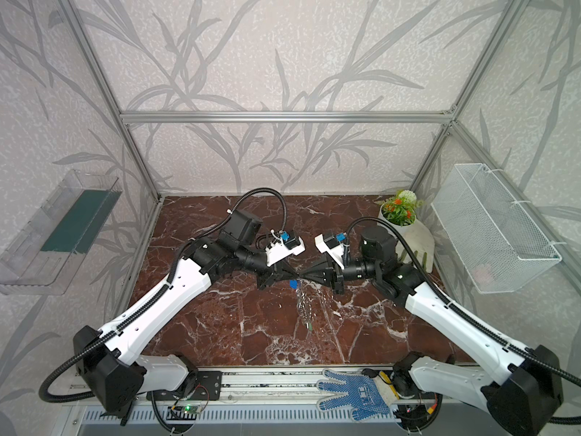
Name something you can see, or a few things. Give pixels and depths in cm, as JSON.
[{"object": "white wire mesh basket", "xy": [501, 245], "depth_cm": 64.6}, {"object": "green circuit board", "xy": [189, 408], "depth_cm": 71.7}, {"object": "blue dotted work glove", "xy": [374, 397], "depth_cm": 71.8}]
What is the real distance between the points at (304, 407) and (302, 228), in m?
0.62
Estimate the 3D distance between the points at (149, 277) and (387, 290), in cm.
81.2
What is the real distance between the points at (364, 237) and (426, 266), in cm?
56.8
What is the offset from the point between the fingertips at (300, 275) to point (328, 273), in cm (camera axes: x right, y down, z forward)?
6.1, -1.3, -3.9
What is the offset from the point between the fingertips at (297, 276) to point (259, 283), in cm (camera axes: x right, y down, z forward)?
-9.1, 0.5, -5.7
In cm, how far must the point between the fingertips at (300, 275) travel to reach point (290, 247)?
11.6
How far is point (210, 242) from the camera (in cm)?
52.3
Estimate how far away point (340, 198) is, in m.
1.23
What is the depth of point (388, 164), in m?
1.17
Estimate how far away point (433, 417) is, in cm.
70.0
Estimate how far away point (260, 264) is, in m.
0.60
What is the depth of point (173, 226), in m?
1.14
